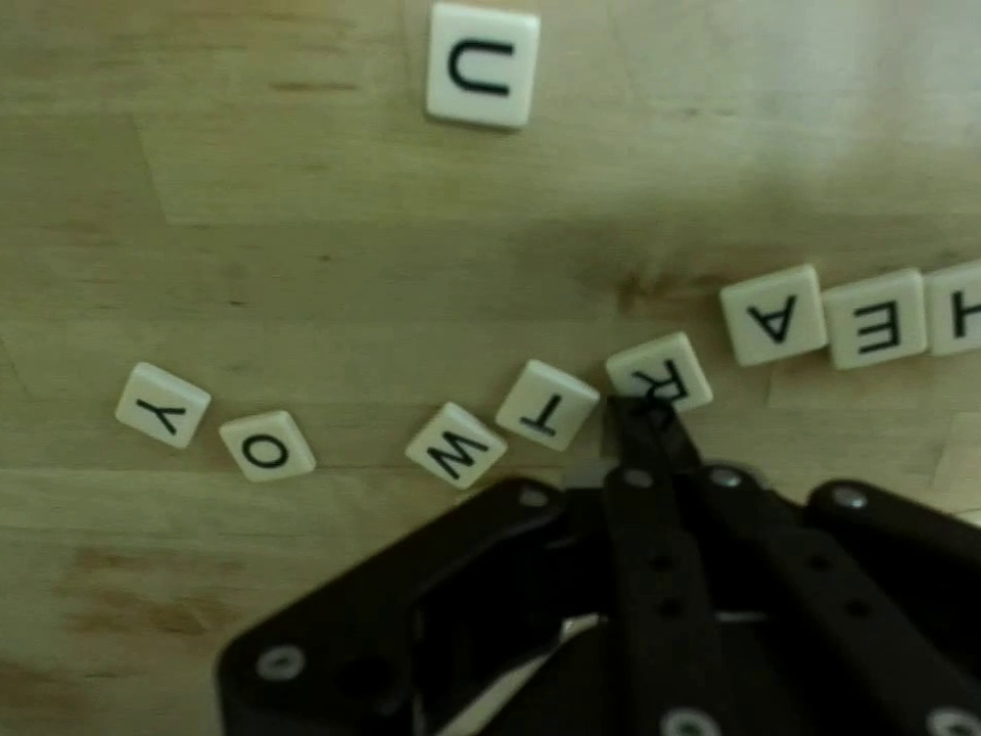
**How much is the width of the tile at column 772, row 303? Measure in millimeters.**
Roughly 18 millimeters.

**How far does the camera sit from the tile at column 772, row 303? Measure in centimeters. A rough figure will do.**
Roughly 15 centimeters.

